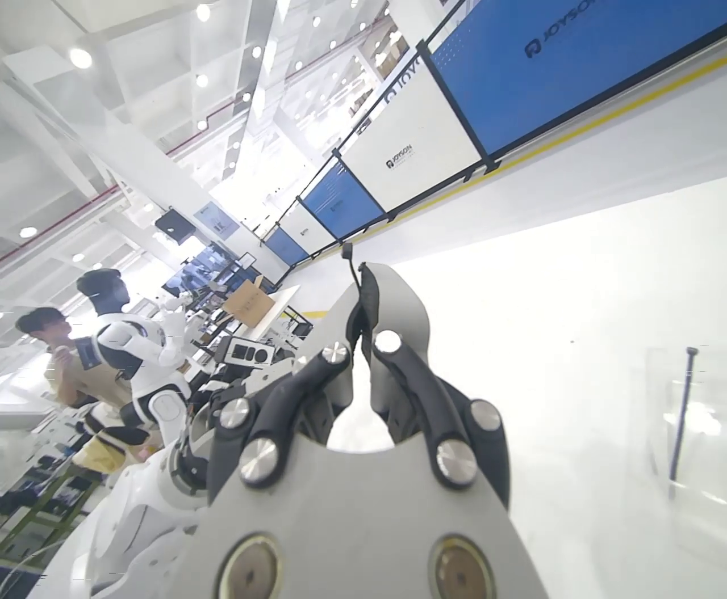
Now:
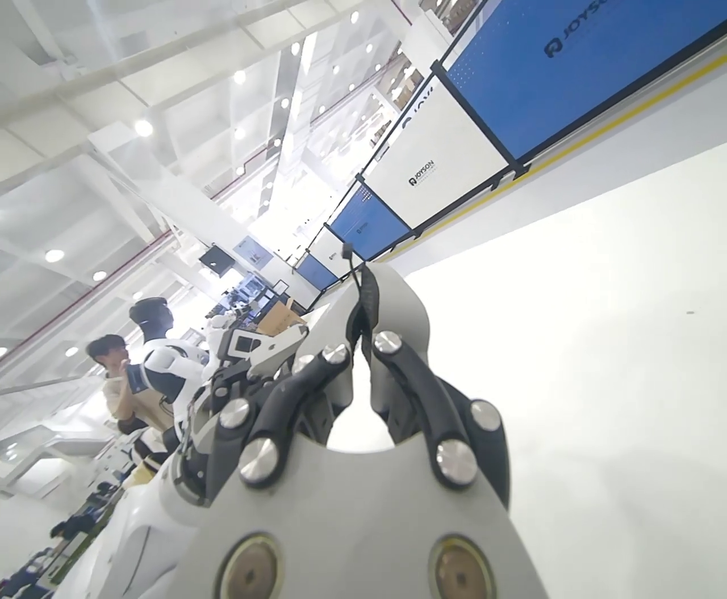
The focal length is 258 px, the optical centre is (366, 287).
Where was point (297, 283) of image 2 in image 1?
[265, 257]
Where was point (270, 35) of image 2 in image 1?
out of view
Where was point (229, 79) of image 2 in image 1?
[190, 13]
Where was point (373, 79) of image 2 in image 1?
[356, 39]
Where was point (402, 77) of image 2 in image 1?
[387, 42]
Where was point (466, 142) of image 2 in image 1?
[444, 130]
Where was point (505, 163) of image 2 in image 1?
[478, 157]
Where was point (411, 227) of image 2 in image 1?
[385, 210]
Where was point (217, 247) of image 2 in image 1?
[175, 211]
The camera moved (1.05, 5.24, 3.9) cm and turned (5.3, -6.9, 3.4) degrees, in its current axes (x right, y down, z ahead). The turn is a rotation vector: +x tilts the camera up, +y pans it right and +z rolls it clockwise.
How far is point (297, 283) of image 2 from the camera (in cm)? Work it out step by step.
Match in image 1: (265, 257)
Lens distortion: small
With the camera's turn undone = (265, 257) rotated by (-5.3, 6.9, -3.4) degrees = (299, 287)
Parallax in y = 287 - 283 = 4 px, too small to triangulate
Depth ≈ 547.8 cm
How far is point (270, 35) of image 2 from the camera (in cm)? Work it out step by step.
Match in image 1: out of view, so can't triangulate
Depth ≈ 590.9 cm
